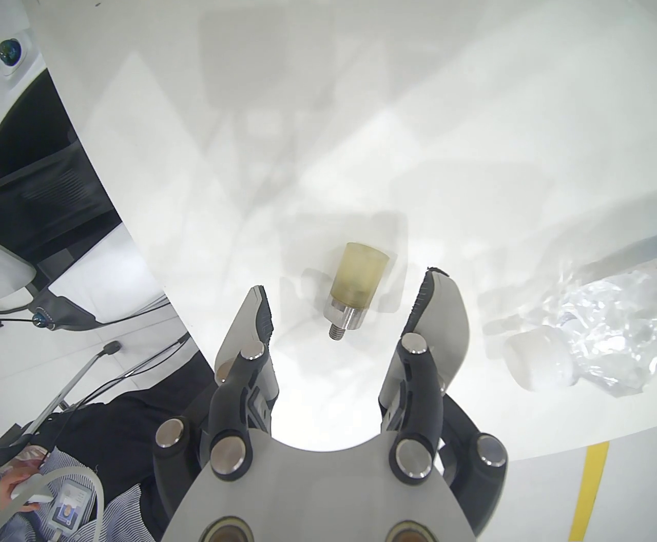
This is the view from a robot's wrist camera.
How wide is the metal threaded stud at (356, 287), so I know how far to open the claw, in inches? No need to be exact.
1 inch
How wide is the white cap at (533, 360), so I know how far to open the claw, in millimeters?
Approximately 31 millimeters.
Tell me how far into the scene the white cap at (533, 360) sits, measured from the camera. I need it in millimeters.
Estimated at 120 millimeters.
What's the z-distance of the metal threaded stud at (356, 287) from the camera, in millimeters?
About 141 millimeters.
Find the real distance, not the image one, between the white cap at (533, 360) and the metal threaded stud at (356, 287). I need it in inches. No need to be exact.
About 4 inches.
